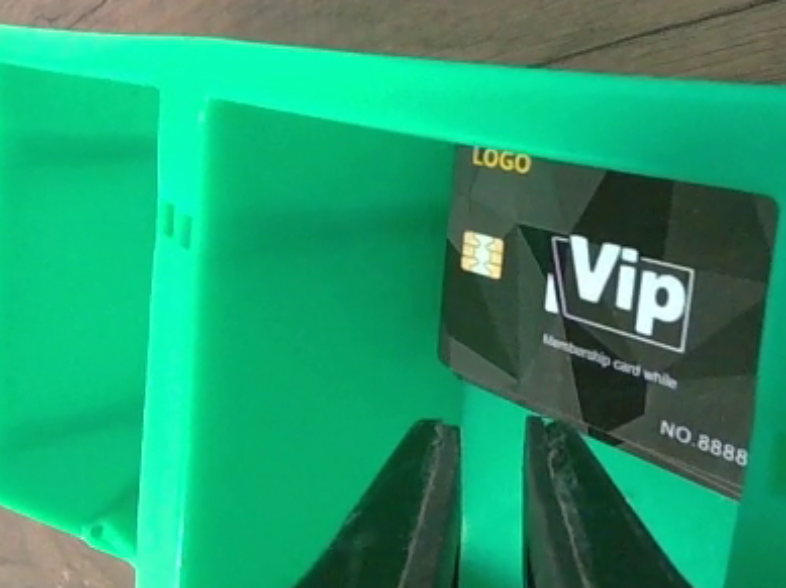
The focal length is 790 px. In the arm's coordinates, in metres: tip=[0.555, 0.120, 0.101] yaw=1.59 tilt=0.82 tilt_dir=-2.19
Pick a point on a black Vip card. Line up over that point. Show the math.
Black Vip card: at (607, 291)
Spot straight below the gripper: (695, 385)
Gap right in the picture ≈ -0.017 m
Gap up in the picture ≈ 0.014 m
Picture right, in the arm's axes = (cos(yaw), sin(yaw)) = (cos(1.59), sin(1.59)) = (-0.019, 1.000)
Picture up, in the arm's axes = (-sin(yaw), cos(yaw)) = (-1.000, -0.019)
Move = gap right × picture right + gap up × picture up = -0.017 × (-0.019, 1.000) + 0.014 × (-1.000, -0.019) = (-0.014, -0.017) m
New position = tip + move = (0.555, 0.120) + (-0.014, -0.017) = (0.541, 0.103) m
Distance to move = √((-0.014)² + (-0.017)²) = 0.022 m
Already lined up (within 0.02 m)? 0.022 ≥ 0.02, so no
